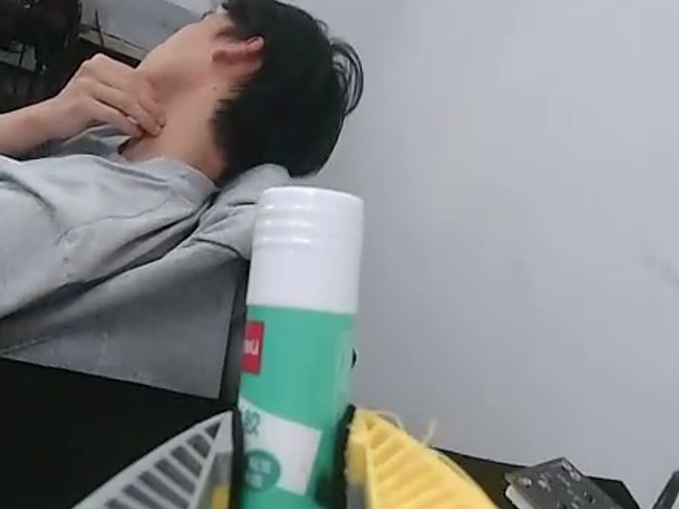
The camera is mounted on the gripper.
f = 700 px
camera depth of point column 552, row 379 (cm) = 94.9
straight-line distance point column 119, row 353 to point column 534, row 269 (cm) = 62.1
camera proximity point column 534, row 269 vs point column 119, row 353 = point column 119, row 353
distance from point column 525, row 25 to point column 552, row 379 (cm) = 54.9
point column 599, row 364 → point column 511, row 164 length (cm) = 33.6
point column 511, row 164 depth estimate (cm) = 108.7
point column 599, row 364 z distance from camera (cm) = 89.7
